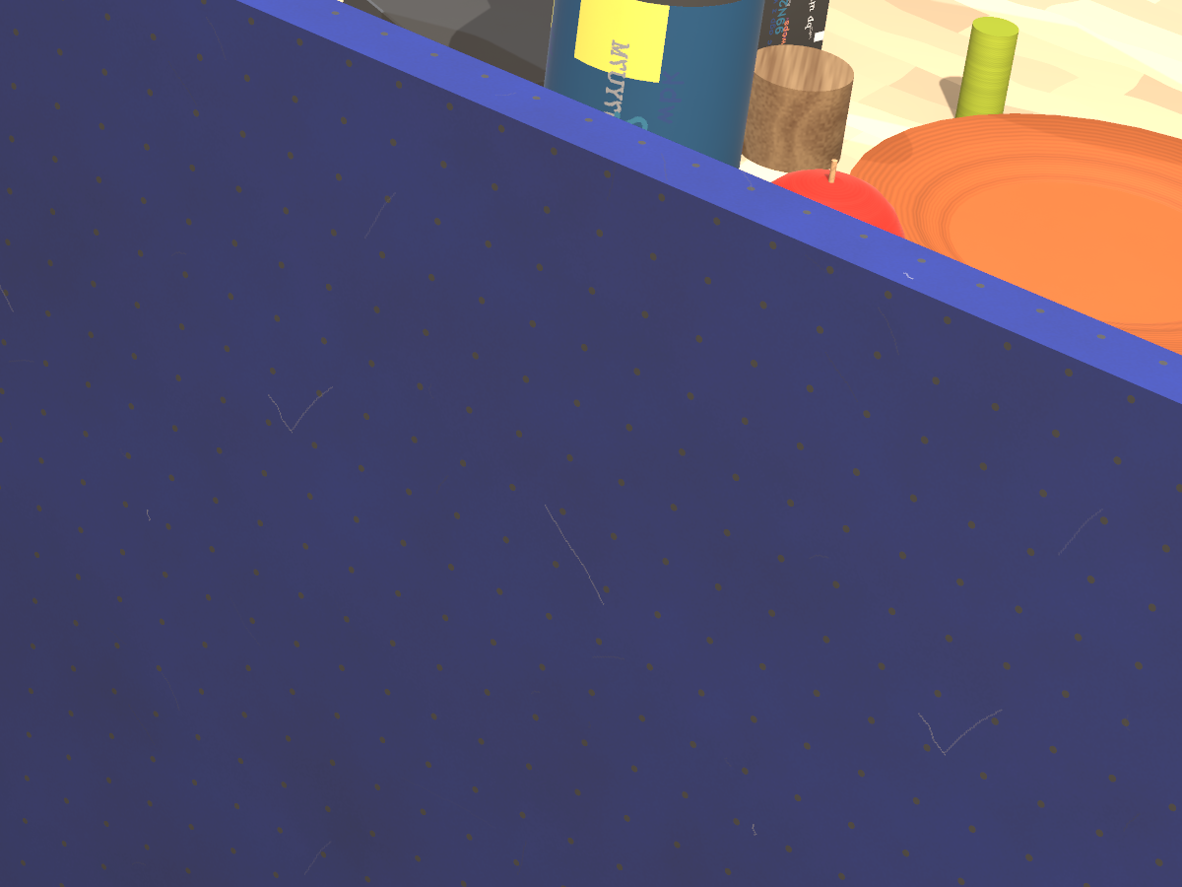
Q: Let me know the depth of the cylinder at (987, 67). Give it in m.
A: 1.76
Q: Estimate the extra distance from the camera to the spot at pixel (850, 208) compared with the spot at pixel (892, 510). Give it in m.
A: 0.69
Q: what is distance of the spot at pixel (389, 19) to the camera
Give it in m.
A: 1.72
Q: Any idea how far the cylinder at (987, 67) is from the spot at pixel (1140, 166) in m?
A: 0.09
